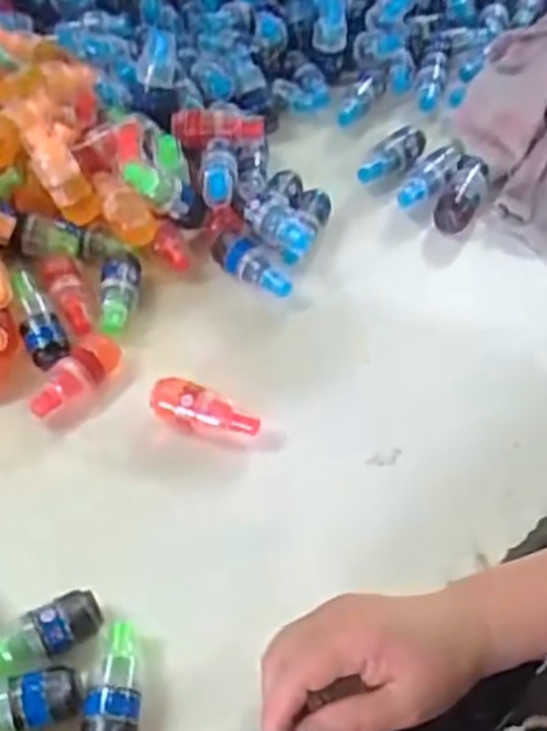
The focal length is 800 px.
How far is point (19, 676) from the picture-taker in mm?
417

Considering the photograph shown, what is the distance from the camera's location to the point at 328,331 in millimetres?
611

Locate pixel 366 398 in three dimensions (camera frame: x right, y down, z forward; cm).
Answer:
(6.5, 2.5, 57.3)

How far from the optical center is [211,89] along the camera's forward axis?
2.394 ft

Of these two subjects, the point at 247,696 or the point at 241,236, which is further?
the point at 241,236

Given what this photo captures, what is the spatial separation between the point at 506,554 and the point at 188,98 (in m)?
0.464

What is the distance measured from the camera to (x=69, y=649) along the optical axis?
0.434m

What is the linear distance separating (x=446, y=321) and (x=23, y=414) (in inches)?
12.71

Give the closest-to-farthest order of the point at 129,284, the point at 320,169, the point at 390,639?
the point at 390,639, the point at 129,284, the point at 320,169

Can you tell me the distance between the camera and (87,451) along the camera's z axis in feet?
1.772

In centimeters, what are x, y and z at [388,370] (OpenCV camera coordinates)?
(8.2, 0.6, 58.9)

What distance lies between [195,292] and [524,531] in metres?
0.301

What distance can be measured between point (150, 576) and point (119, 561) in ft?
0.069

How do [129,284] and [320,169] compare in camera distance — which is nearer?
[129,284]

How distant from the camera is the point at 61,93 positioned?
662mm

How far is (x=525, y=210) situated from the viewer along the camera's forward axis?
69.9 centimetres

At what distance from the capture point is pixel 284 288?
615 millimetres

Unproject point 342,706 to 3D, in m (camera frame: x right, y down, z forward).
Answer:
(0.035, 0.174, 0.394)

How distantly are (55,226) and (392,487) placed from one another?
1.062ft

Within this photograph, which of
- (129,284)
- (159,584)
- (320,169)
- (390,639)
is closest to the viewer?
(390,639)

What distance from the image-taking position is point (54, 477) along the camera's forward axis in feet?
1.714

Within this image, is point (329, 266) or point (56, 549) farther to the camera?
point (329, 266)

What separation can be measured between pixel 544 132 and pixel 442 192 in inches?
4.49
